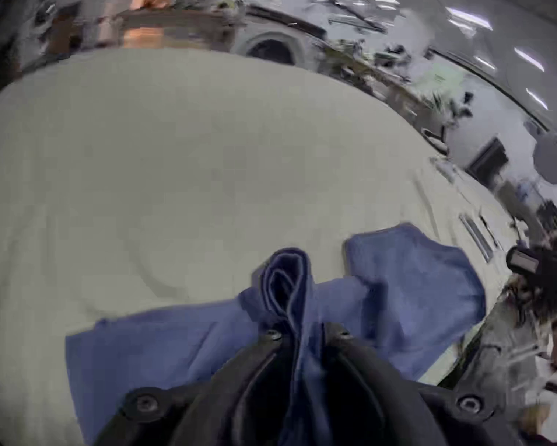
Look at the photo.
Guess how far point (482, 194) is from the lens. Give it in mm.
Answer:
552
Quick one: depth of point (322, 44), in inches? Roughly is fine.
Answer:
44
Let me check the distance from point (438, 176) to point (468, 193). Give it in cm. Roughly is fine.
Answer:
18
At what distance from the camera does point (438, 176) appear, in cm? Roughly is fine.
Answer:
44
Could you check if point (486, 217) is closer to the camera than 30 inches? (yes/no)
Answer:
Yes.
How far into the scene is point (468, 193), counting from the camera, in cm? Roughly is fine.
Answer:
47
